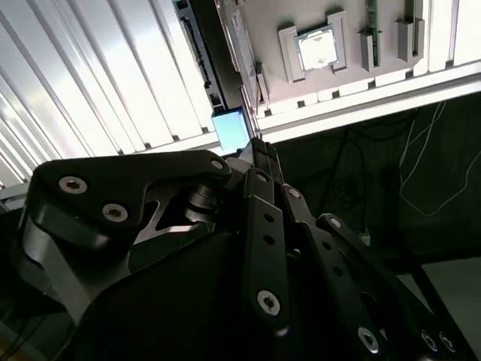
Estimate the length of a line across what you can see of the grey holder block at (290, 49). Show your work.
Real size ≈ 5.3 cm
Opposite edges: (287, 28), (296, 81)
Size in pixels = √((296 - 287)² + (81 - 28)²) = 54 px
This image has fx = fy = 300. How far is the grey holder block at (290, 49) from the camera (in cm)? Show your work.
Distance = focal length × real size / size in pixels = 300 × 5.3 / 54 = 29.4 cm
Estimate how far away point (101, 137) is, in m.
0.38
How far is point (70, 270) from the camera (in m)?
0.07
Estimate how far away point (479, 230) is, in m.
1.55
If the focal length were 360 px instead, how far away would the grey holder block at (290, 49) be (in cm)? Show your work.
Distance = focal length × real size / size in pixels = 360 × 5.3 / 54 = 35.3 cm
